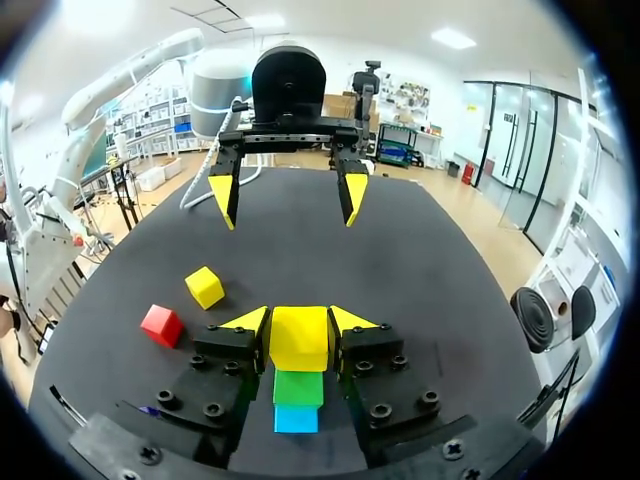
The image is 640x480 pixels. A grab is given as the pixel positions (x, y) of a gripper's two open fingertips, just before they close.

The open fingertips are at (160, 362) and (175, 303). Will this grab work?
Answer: Yes

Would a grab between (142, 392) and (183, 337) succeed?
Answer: No

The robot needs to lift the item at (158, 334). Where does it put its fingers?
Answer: [[143, 342], [191, 320]]

